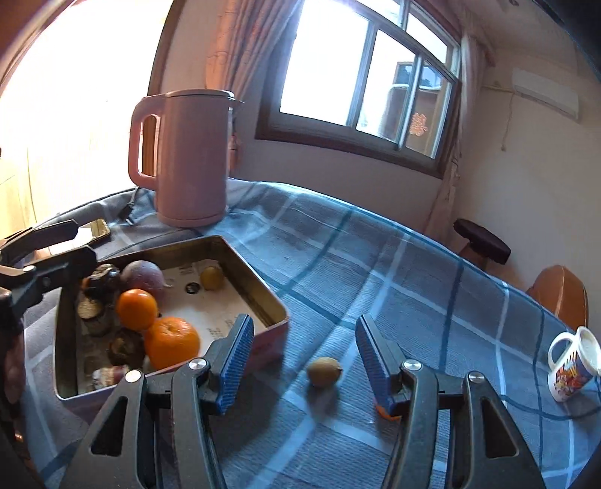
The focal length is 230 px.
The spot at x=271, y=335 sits 6.4 in from the camera.
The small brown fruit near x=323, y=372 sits 6.6 in from the camera.
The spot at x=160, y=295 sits 7.4 in from the camera.
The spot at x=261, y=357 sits 6.6 in from the camera.
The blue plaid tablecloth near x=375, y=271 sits 12.4 in from the camera.
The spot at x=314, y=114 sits 45.1 in from the camera.
